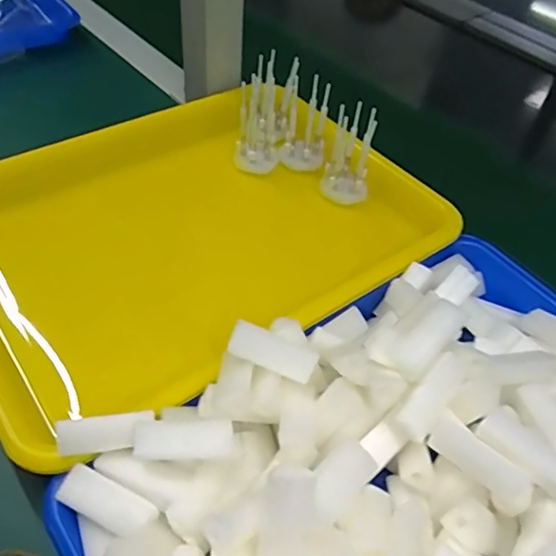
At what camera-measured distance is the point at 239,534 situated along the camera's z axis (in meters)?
0.226

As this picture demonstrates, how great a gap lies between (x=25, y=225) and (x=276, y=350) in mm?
272

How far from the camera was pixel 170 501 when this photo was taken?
24.7 cm

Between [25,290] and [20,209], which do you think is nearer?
[20,209]

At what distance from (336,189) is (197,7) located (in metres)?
0.197

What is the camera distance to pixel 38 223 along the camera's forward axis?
0.448m

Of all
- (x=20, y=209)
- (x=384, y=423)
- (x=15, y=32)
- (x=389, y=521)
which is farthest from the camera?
(x=15, y=32)

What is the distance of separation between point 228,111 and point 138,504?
1.200 feet

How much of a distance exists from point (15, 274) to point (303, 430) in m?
0.326

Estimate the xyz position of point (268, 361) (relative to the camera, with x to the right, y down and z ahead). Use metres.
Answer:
(-0.005, 0.043, 0.280)

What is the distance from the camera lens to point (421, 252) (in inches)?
15.10

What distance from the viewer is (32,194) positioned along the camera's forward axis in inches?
16.83

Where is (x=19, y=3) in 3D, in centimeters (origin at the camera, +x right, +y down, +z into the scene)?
(-31.2, -33.1, 66.0)

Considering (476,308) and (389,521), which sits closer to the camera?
(389,521)

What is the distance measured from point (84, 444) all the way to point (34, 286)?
0.271 m

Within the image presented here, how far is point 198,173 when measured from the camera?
1.690 ft

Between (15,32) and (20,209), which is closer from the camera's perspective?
(20,209)

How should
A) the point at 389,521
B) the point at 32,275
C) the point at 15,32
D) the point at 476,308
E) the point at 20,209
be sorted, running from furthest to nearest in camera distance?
the point at 15,32 > the point at 32,275 > the point at 20,209 > the point at 476,308 > the point at 389,521

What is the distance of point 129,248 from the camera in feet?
1.715

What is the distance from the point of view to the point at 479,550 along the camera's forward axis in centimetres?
24.3

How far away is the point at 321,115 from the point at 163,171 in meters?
0.151

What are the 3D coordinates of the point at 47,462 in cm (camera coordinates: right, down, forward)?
(-11.0, 8.8, 26.1)

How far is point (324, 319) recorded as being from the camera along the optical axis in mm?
339
